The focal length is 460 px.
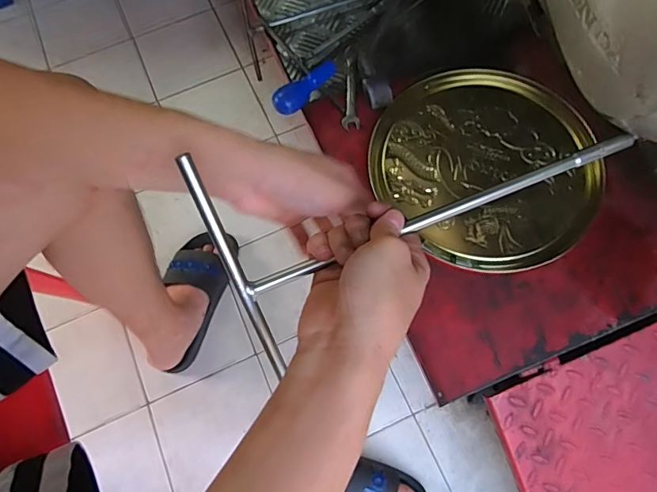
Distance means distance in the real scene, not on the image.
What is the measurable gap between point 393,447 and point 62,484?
51.4 centimetres

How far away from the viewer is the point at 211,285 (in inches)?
32.08

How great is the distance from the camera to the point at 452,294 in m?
0.491

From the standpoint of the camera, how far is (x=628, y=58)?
0.275 m

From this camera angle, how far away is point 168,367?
0.762m

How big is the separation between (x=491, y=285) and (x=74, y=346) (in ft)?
2.318

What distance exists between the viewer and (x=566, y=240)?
501 millimetres

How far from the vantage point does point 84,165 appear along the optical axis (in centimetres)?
30.4

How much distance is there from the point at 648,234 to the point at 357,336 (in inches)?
17.19

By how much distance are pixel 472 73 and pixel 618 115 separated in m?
0.311

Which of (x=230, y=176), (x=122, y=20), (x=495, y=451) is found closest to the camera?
(x=230, y=176)

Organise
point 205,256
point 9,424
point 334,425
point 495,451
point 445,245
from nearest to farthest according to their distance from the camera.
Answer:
point 334,425
point 9,424
point 445,245
point 495,451
point 205,256

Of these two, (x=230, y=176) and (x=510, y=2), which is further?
(x=510, y=2)

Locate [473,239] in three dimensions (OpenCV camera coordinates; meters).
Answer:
(0.161, -0.007, 0.513)

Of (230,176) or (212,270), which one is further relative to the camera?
(212,270)

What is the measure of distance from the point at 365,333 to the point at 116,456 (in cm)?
71.6

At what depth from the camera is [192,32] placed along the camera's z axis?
3.595ft

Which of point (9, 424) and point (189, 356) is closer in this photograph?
point (9, 424)

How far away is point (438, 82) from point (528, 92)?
0.112m

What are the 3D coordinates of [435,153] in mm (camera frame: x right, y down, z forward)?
(129, -112, 556)

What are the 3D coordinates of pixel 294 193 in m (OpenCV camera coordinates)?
(-0.024, -0.037, 0.327)

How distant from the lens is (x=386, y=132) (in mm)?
571

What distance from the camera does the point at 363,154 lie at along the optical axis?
56.3 centimetres
